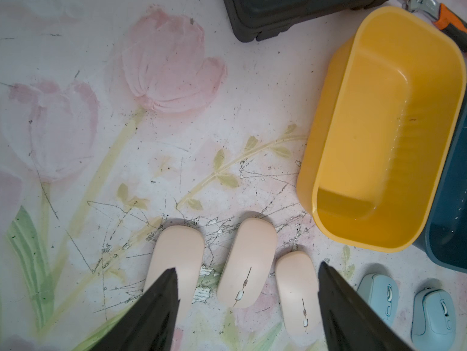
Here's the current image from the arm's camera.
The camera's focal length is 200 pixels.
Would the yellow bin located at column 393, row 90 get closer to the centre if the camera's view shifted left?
no
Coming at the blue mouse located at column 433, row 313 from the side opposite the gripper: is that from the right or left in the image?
right
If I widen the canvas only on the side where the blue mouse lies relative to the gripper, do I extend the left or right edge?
right
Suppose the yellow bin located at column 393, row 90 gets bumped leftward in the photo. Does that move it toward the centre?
yes
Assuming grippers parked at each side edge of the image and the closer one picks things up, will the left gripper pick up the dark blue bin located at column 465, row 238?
no
